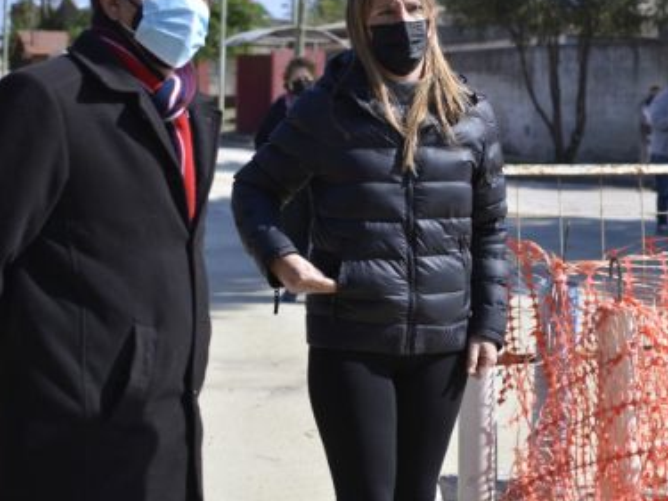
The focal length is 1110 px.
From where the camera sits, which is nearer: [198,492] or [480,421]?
[198,492]

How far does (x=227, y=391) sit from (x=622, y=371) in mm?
3098

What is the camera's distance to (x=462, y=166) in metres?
2.95

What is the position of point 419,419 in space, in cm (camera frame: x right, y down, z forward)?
(22, 44, 292)

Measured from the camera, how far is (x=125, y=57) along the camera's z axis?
7.59 ft

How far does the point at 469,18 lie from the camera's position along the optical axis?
2746 centimetres

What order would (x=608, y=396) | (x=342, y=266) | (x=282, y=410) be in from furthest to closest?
(x=282, y=410)
(x=608, y=396)
(x=342, y=266)

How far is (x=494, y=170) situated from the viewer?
3.09 m

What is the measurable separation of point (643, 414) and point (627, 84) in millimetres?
24477

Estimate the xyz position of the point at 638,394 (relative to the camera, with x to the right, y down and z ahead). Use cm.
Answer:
(98, 47, 354)

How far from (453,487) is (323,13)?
70.8 m

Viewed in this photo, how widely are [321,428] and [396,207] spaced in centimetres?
59

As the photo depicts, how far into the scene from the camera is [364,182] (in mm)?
2835

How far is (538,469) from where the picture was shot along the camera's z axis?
12.5 feet

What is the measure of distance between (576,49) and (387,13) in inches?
1016

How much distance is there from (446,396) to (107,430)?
1059mm

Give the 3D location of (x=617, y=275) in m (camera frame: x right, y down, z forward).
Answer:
(0.96, 0.09, 3.72)

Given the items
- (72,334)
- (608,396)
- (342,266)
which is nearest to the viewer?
(72,334)

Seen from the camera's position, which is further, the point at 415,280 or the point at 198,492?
the point at 415,280

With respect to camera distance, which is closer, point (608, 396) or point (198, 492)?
point (198, 492)

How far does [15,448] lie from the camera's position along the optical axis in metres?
2.16

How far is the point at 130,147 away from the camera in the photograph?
223 cm

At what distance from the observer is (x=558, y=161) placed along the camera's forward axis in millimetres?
27760
